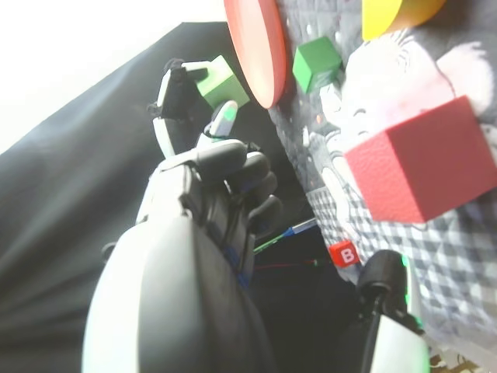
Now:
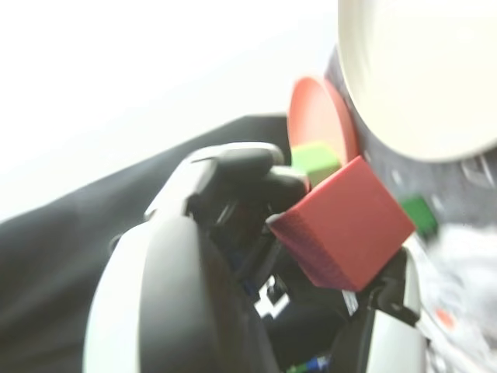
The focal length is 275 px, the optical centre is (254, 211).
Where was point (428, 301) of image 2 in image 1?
[330, 185]
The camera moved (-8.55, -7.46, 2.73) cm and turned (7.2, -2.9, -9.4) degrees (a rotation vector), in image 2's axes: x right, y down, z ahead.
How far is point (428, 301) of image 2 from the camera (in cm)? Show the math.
In image 1: (330, 185)
Lens distortion: too large to triangulate
Depth by eye: about 28.7 cm
